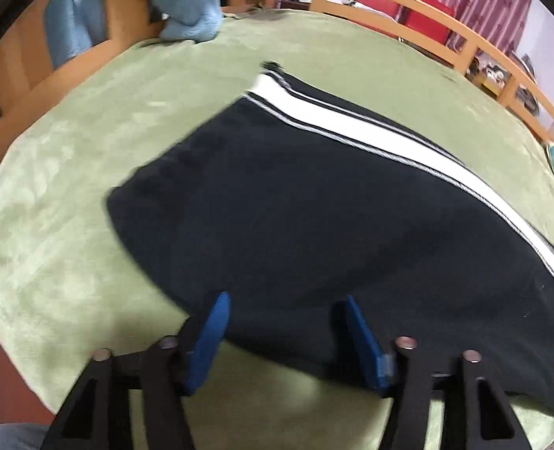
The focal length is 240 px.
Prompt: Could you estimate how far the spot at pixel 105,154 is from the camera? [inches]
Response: 6.1 in.

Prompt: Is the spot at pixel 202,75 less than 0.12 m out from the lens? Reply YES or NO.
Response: NO.

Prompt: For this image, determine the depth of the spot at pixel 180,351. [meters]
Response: 0.067 m.

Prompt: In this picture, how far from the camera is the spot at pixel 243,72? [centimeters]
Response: 26.8 cm.

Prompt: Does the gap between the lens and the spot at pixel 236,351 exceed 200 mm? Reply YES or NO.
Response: NO.

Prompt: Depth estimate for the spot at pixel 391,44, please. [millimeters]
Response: 602 mm.

